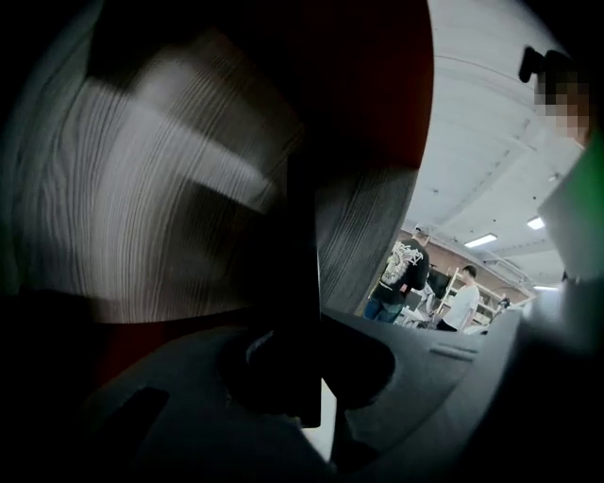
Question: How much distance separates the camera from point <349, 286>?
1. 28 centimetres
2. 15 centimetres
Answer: 2.

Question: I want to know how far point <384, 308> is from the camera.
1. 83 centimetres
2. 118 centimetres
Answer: 2.

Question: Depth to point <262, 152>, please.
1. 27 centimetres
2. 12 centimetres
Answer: 2.

